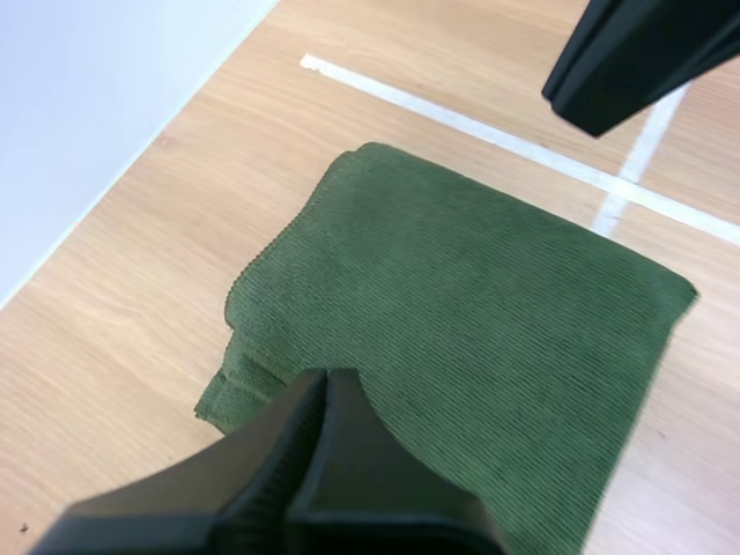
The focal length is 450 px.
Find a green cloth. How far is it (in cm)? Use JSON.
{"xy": [502, 332], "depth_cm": 21.8}
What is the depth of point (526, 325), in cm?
21.7
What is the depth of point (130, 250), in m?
0.30
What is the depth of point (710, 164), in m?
0.27
